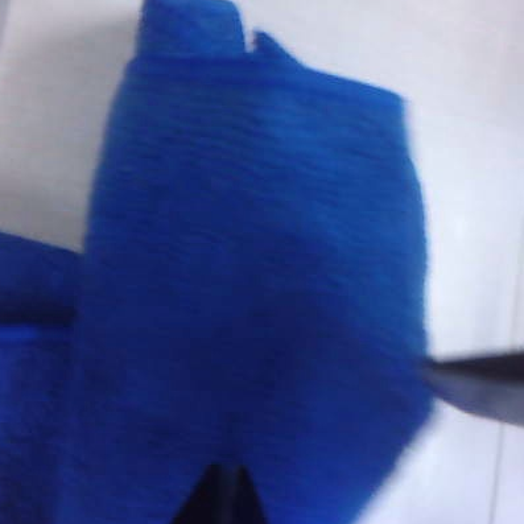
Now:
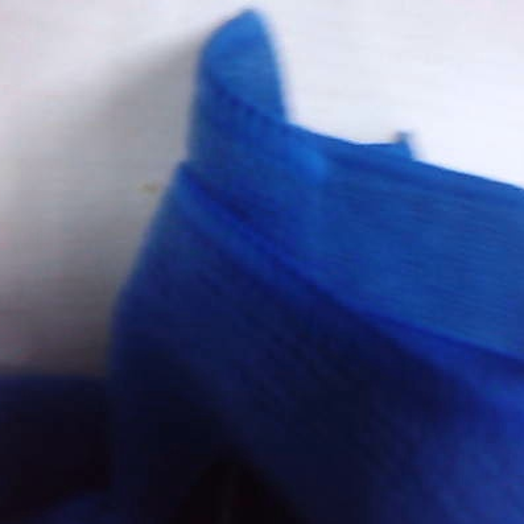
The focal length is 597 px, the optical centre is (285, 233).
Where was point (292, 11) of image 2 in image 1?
[254, 22]
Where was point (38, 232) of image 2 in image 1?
[53, 142]
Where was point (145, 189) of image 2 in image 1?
hidden
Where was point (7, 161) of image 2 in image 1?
[38, 87]
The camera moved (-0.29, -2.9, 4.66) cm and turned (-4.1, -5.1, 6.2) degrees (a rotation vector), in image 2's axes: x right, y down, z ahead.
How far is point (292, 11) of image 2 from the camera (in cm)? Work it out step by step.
Same point in image 1: (254, 22)
Lens distortion: small
Corrected for the turn = (254, 22) rotated by (4.1, 5.1, -6.2) degrees = (281, -25)
Disparity in y = -25 − 11 = -36 px
Pixels from centre = -25 − 233 = -258 px
Depth = (focal length × move down − pixels from centre × move ahead) ÷ disparity = (597 × (-2.9) − (-258) × 4.66) ÷ (-36) = (-1731.3 − (-1202.28)) ÷ (-36) = -529.02 ÷ (-36) = 14.7 cm
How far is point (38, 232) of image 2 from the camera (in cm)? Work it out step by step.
Same point in image 1: (53, 142)
Lens distortion: small
Corrected for the turn = (53, 142) rotated by (4.1, 5.1, -6.2) degrees = (99, 124)
Disparity in y = 124 − 232 = -108 px
Pixels from centre = 124 − 233 = -109 px
Depth = (focal length × move down − pixels from centre × move ahead) ÷ disparity = (597 × (-2.9) − (-109) × 4.66) ÷ (-108) = (-1731.3 − (-507.94)) ÷ (-108) = -1223.36 ÷ (-108) = 11.3 cm
